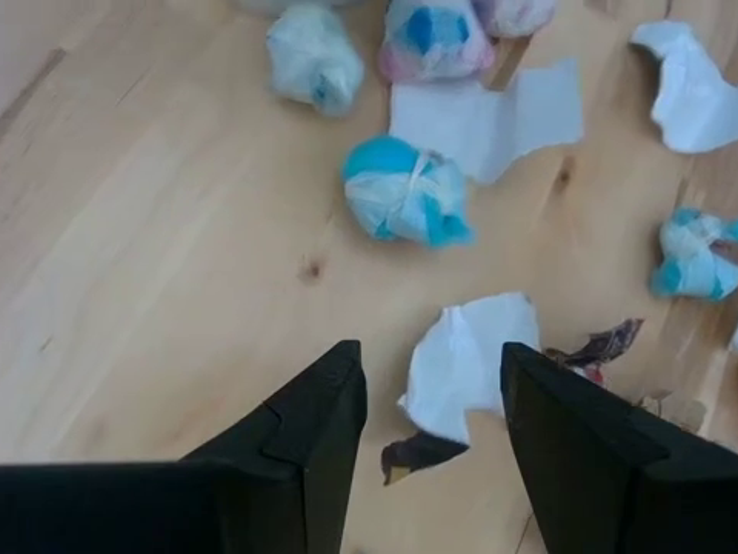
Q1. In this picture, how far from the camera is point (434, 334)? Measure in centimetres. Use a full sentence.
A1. Point (434, 334) appears at a camera distance of 21.7 cm.

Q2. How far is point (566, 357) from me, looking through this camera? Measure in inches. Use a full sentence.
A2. The distance between the lens and point (566, 357) is 8.5 in.

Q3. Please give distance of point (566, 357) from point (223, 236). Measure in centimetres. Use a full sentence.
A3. Going straight from point (566, 357) to point (223, 236) covers 15.9 cm.

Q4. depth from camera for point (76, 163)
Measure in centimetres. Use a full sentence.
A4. Point (76, 163) sits 21.1 cm from the camera.

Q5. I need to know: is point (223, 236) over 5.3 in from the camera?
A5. yep

